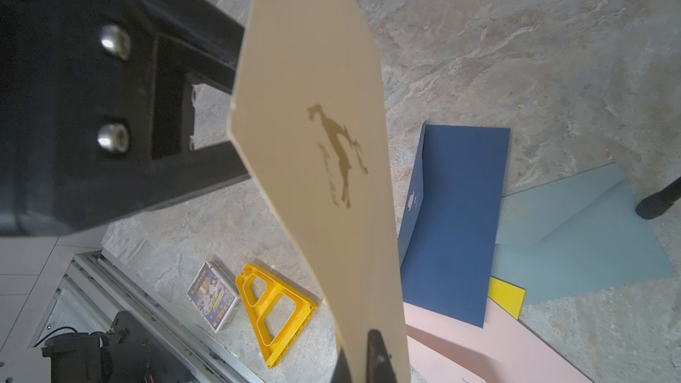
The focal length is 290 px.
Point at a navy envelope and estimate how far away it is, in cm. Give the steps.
Pixel: (456, 181)
Edges: (437, 312), (463, 126)
Apparent size = sqrt((463 - 437)^2 + (312 - 126)^2) = 188 px
Real size: about 22.2 cm
Distance from the camera = focal length * real size / apparent size = 290 * 22.2 / 188 = 34.2 cm
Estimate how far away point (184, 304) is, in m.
0.48
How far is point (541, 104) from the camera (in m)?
0.36
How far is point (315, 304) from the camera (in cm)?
39.6
